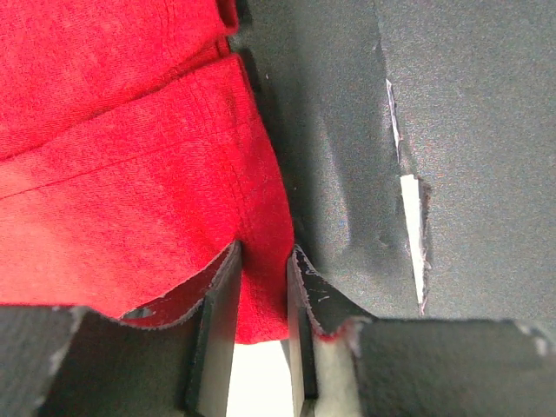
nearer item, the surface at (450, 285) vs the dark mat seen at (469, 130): The dark mat seen at (469, 130)
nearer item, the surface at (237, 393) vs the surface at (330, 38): The surface at (330, 38)
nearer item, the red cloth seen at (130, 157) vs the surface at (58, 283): The red cloth seen at (130, 157)
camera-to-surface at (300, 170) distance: 14 centimetres
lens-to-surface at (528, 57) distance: 11 centimetres
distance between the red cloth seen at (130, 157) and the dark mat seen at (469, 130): 13 centimetres
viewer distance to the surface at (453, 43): 11 centimetres
